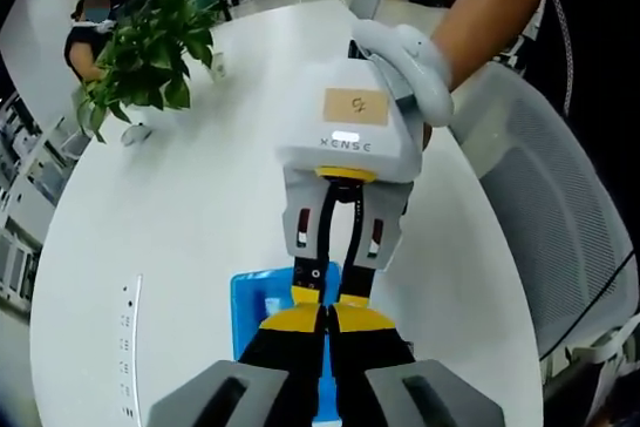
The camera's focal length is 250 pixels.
Actual length of the tan sticker at (347, 106), please. Give it in inches. Roughly is fine. 1
So how far away from us is the tan sticker at (347, 106) in this picture? Give it in inches. Roughly is fine. 4
Along the viewing direction, how far away is the blue container at (261, 293)? Give it in inches. Roughly is fine. 11
